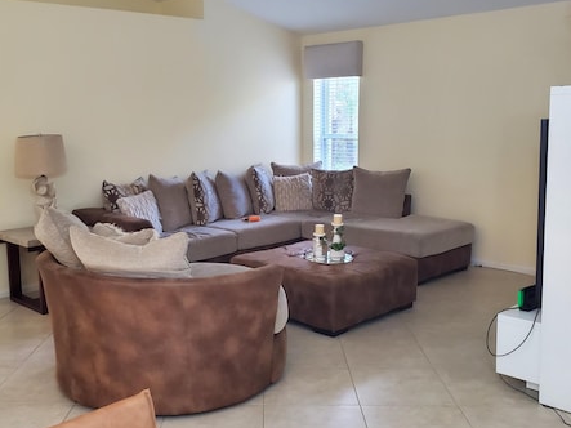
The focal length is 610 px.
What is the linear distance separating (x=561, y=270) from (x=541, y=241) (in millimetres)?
179

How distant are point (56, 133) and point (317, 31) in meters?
3.38

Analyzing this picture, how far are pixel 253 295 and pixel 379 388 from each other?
0.96m

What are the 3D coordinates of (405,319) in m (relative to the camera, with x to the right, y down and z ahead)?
(0.87, 0.77, 4.58)

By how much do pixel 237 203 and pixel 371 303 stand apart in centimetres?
228

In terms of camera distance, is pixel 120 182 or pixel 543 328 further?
pixel 120 182

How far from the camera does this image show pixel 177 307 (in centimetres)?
287

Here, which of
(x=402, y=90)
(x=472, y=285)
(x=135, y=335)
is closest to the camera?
(x=135, y=335)

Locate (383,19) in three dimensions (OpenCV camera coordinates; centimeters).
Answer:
(102, -202, 638)

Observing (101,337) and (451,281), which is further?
(451,281)

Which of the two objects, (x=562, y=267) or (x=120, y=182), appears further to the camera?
(x=120, y=182)

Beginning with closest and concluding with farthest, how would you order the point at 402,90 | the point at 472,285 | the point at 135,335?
1. the point at 135,335
2. the point at 472,285
3. the point at 402,90

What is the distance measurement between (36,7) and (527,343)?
14.5 feet

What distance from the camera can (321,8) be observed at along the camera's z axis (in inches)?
245

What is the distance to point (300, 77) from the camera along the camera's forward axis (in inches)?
293

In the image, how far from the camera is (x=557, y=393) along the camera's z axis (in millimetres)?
3178

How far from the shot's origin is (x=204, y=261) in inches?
211

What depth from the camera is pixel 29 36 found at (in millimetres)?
4920

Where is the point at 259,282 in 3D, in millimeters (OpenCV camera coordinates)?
(-129, 338, 3027)

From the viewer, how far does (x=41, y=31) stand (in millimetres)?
4993

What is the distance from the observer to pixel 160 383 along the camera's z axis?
9.85 ft

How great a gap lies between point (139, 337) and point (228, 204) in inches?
132

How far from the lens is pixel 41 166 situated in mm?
4676
